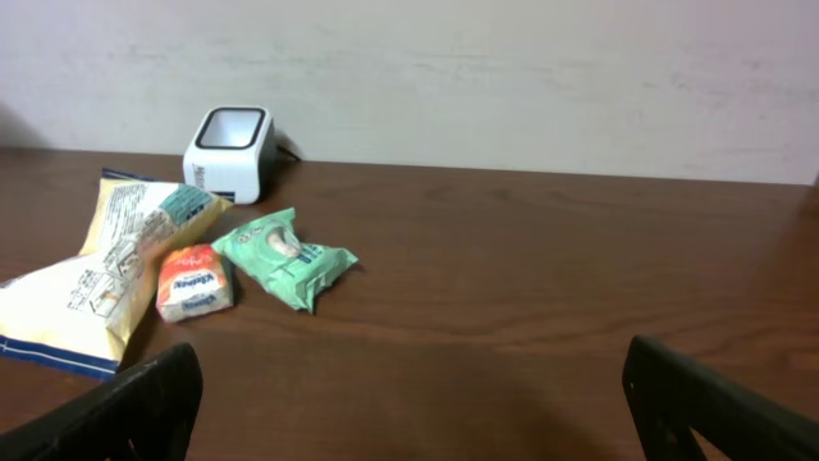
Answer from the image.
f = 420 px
[INFO] claw tip to the chip bag near (72, 306) distance: 295mm
